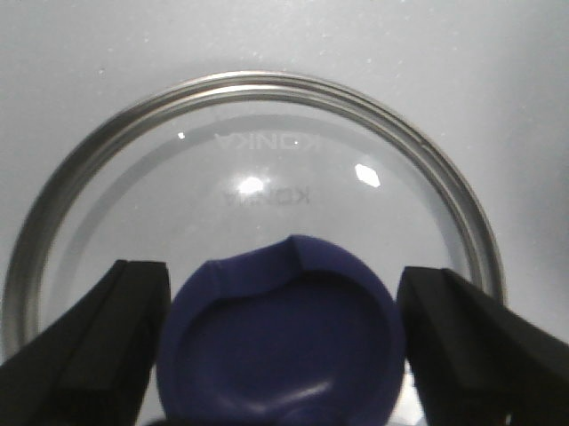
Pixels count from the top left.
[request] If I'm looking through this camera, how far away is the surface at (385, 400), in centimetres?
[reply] 10.6
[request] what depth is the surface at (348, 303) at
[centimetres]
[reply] 10.9
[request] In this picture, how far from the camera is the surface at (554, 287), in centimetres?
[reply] 17.4
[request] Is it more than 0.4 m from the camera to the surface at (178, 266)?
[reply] Nope
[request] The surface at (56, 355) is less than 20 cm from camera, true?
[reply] Yep
